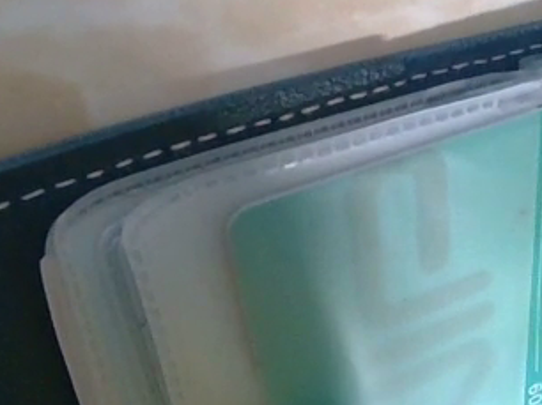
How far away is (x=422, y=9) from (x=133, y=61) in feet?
0.11

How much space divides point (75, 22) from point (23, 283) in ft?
0.09

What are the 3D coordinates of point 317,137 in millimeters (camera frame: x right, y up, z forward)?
(5, 7, 75)

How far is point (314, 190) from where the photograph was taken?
0.248 feet

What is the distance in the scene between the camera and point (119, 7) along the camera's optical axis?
0.07m

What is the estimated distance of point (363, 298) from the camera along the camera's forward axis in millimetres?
84

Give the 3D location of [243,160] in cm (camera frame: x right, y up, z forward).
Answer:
(-0.3, 0.4, 7.2)

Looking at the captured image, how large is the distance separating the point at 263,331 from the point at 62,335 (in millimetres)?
22

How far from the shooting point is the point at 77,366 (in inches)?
2.96

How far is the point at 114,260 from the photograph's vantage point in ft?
0.23

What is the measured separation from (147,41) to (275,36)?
14mm

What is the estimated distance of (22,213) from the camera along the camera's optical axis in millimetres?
68

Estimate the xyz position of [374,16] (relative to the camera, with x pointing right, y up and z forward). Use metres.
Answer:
(0.012, 0.021, 0.079)

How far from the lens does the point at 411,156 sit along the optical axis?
0.260ft

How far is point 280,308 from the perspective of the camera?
80mm

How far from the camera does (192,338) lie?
0.08m

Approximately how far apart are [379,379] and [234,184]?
0.04m
